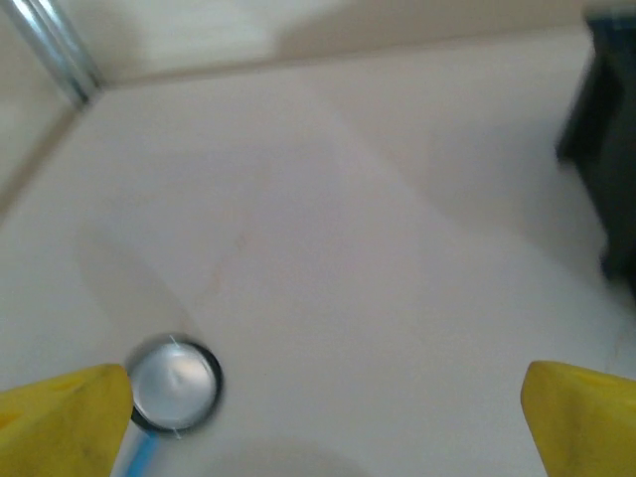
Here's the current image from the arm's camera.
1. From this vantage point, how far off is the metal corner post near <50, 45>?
40.3cm
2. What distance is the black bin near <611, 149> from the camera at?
19.9cm
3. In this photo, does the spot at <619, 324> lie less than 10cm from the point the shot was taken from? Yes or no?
No
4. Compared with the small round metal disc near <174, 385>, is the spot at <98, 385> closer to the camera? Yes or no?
Yes
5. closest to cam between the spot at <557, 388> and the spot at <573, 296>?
The spot at <557, 388>
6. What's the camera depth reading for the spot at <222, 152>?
31.2cm
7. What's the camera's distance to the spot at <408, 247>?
22.6cm
